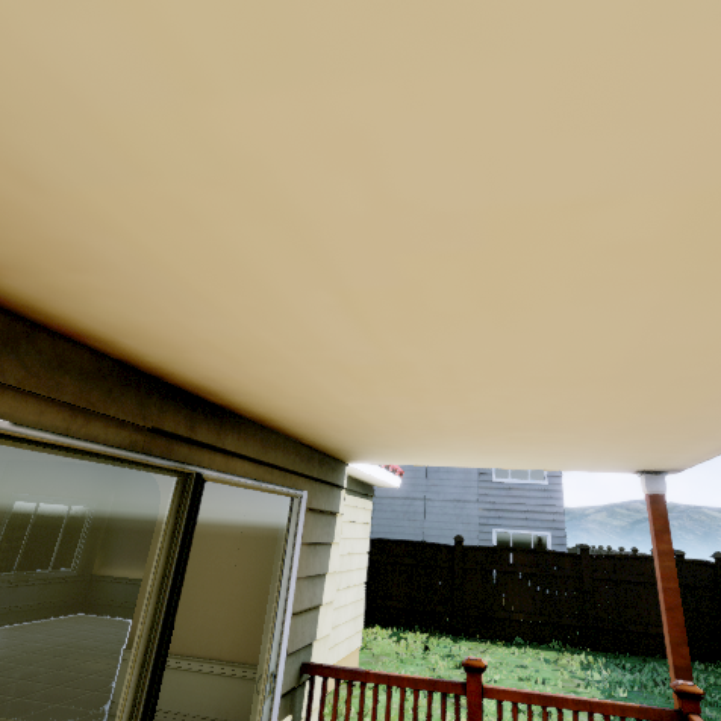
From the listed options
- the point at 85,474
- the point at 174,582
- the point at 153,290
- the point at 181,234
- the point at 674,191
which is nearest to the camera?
the point at 674,191

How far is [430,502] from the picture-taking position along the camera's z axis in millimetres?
18839

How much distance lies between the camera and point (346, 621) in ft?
28.1

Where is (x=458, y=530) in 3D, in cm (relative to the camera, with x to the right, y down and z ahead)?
(366, 613, 1823)

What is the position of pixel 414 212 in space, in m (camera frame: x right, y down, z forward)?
(0.12, -0.32, 1.00)

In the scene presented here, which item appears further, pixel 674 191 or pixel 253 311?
pixel 253 311

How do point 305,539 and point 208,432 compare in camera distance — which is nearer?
point 208,432

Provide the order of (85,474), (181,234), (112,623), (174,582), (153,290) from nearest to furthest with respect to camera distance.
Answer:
(181,234)
(153,290)
(174,582)
(112,623)
(85,474)

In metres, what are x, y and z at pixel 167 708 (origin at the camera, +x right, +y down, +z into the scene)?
(-1.70, 3.08, 4.90)

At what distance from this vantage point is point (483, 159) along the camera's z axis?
0.83 metres

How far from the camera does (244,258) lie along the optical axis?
50.0 inches

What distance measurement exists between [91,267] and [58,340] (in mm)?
734

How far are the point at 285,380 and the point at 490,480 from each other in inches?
687

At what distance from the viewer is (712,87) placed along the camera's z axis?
63cm

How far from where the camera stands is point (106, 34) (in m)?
0.68

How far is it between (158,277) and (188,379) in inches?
44.8

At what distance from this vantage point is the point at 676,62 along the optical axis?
60 centimetres

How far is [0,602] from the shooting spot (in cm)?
944

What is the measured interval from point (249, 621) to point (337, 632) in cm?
372

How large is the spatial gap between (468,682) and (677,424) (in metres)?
2.50

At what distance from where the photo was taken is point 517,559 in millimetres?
12651

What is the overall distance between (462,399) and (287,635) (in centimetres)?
257
